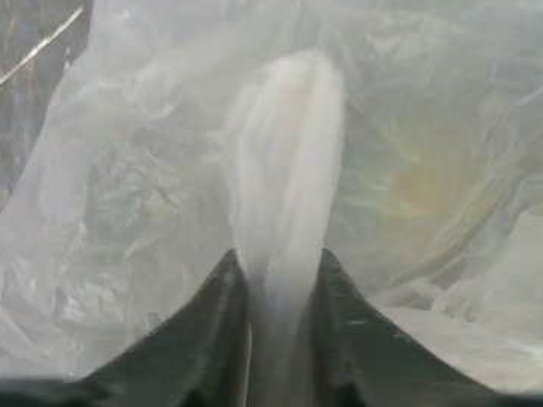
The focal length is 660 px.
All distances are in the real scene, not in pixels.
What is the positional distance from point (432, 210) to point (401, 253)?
0.059 feet

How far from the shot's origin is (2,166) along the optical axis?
332 mm

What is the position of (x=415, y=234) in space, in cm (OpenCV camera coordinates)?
(4.8, 1.0, 21.8)

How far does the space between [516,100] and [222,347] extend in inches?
6.18

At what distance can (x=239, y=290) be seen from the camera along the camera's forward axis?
0.387 ft

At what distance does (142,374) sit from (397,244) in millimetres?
150

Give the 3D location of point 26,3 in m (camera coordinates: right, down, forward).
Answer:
(-0.119, -0.097, 0.317)

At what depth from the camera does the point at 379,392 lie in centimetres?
7.1

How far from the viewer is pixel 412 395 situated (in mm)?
70

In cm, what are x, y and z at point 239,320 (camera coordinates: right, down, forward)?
(-0.5, 1.9, 11.0)

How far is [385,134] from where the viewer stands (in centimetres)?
21.6

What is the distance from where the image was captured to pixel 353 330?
9.5 centimetres

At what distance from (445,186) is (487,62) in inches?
1.68

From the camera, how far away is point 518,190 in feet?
0.704

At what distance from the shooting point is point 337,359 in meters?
0.086

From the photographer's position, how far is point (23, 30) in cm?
31.9
